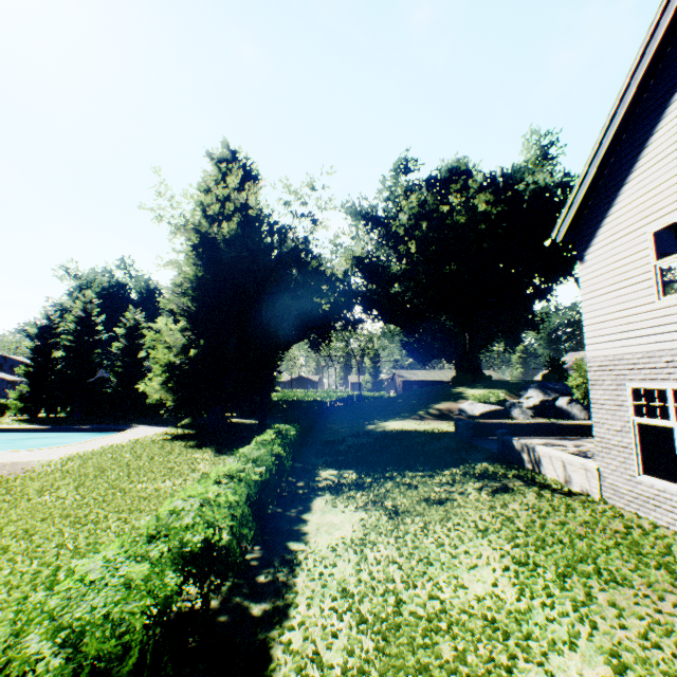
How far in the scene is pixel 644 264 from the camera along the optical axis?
7.21 m

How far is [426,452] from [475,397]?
16191 mm

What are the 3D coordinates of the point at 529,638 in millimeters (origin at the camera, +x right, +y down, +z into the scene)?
(2402, 3772, 4258)

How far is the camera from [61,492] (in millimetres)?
11883

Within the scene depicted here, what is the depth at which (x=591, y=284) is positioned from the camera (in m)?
8.70

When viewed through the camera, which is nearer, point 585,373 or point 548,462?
point 548,462

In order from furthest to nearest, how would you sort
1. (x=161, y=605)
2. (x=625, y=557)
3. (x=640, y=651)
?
(x=625, y=557) > (x=640, y=651) > (x=161, y=605)

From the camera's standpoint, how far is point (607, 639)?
4.09 meters

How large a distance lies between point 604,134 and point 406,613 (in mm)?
10501

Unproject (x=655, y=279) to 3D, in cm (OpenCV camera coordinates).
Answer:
(653, -121, 697)

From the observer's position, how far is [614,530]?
650cm

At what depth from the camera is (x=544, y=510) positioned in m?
7.49

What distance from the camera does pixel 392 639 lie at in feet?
15.1

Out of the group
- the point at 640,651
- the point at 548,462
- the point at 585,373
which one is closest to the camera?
the point at 640,651

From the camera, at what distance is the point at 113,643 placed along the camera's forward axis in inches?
112

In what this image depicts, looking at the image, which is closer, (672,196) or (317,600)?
(317,600)

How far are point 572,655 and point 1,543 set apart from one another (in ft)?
37.9

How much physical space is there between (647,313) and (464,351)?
4107cm

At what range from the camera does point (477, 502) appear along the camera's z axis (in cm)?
900

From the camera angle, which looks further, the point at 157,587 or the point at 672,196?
the point at 672,196

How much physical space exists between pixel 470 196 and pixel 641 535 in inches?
1503

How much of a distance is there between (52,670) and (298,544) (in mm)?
5733

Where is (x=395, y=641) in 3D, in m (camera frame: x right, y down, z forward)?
(0.77, 4.11, 4.59)
